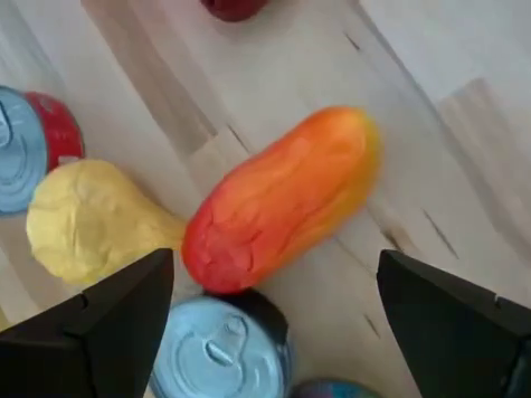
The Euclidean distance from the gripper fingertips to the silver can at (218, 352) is 11.4 centimetres.
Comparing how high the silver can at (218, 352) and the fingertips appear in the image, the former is lower.
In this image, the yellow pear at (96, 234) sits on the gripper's left.
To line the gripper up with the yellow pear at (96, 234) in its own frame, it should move 8.6 centimetres to the left and 2.6 centimetres down.
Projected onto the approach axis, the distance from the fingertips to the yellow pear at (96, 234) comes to 7.4 centimetres.
